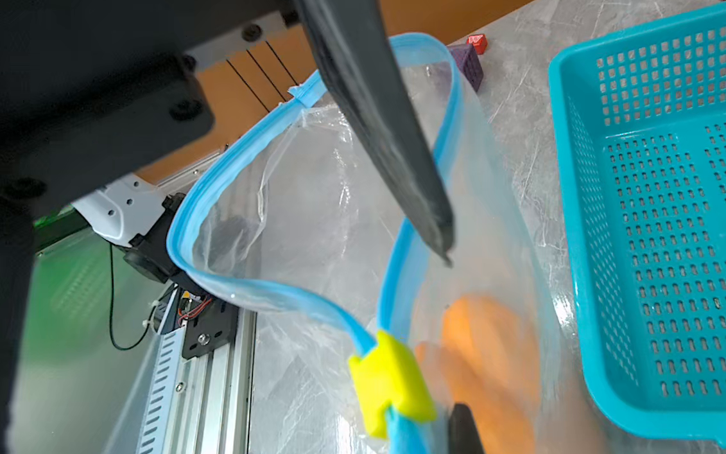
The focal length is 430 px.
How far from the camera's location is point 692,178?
1.217 feet

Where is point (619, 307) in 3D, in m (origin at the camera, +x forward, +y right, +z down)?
(0.335, 0.216, 0.063)

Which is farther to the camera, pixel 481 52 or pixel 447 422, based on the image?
pixel 481 52

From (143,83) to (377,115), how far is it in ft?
0.24

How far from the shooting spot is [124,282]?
2.505 feet

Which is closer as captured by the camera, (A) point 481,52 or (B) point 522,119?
(B) point 522,119

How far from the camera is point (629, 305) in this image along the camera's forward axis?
0.34 m

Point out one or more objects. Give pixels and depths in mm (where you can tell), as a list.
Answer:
- zip-top bag [306,232]
- yellow slider [392,384]: 84 mm

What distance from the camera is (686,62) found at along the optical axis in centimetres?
37.1

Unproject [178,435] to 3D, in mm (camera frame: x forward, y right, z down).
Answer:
(537, -188, 205)

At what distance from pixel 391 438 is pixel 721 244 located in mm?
397

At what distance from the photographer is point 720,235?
1.092 ft

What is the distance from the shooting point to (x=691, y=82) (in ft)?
1.25

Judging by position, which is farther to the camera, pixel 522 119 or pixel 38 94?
pixel 522 119

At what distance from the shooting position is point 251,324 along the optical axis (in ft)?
1.91

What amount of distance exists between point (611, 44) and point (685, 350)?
0.905 ft

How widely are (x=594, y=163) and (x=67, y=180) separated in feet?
1.42

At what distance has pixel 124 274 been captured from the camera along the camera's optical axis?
2.549ft
